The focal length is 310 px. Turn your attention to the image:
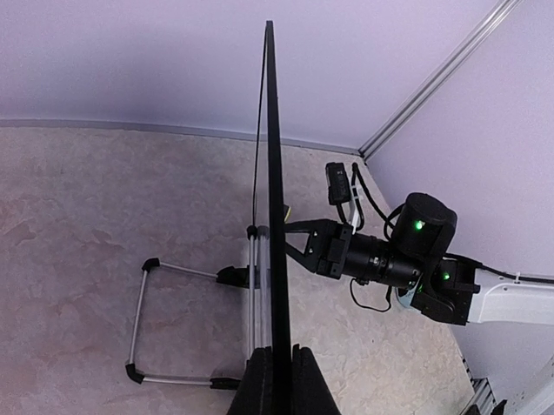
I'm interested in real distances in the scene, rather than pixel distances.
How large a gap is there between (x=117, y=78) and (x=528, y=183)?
0.843 meters

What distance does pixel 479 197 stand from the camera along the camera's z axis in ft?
2.066

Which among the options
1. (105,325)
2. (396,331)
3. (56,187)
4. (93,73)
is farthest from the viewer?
(396,331)

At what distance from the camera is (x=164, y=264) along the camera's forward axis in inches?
14.94

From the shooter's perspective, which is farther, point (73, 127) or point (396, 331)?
point (396, 331)

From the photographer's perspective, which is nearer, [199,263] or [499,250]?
[199,263]

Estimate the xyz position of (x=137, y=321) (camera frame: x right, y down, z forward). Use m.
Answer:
(-0.164, 0.134, 0.319)

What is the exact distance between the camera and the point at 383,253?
1.181 feet

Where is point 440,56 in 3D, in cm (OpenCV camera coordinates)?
(40.9, -37.7, 63.1)

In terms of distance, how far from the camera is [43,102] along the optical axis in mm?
390

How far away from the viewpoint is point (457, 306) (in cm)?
31.5

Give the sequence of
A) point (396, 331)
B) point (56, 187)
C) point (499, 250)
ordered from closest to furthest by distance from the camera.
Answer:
1. point (56, 187)
2. point (396, 331)
3. point (499, 250)

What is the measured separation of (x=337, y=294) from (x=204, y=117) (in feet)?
1.358

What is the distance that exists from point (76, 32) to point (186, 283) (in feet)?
1.288

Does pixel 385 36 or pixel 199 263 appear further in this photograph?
pixel 385 36

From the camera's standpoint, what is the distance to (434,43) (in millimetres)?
586

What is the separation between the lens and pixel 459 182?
0.673 m

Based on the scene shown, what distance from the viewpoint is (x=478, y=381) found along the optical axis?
0.586 m

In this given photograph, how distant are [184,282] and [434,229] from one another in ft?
1.030

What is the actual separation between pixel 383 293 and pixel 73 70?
67.6cm

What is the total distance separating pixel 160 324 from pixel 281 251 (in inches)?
11.48

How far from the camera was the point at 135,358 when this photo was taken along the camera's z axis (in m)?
0.294

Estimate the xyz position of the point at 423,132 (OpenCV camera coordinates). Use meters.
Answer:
(0.395, -0.201, 0.747)
